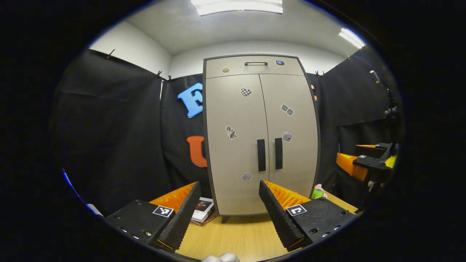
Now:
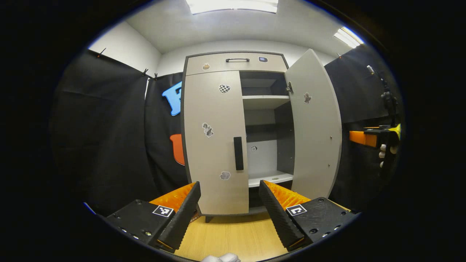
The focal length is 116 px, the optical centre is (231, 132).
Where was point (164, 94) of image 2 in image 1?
[179, 96]
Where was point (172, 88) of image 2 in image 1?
[188, 90]
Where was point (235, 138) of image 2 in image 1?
[258, 140]
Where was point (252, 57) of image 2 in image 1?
[269, 61]
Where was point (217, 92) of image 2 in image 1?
[239, 95]
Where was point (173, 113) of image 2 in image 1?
[189, 115]
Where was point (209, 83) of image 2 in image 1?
[230, 86]
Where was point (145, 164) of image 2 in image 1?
[161, 165]
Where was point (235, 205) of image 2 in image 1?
[253, 206]
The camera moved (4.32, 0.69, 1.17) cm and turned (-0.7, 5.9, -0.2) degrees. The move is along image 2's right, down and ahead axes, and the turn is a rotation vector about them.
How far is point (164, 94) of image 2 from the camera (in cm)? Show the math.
Same point in image 1: (179, 96)
Lens distortion: too large to triangulate
Estimated depth ≈ 87.4 cm
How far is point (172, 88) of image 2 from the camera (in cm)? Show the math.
Same point in image 1: (188, 90)
Lens distortion: too large to triangulate
Estimated depth ≈ 87.8 cm
